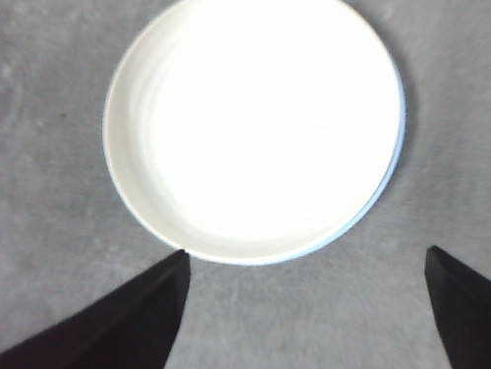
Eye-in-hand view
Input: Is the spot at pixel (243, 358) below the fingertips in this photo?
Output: yes
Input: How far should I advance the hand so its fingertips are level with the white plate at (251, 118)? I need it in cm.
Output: 21.6
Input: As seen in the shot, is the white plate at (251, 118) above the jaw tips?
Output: yes
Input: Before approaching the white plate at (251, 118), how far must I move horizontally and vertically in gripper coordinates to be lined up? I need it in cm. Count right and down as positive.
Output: -4.2, 2.2
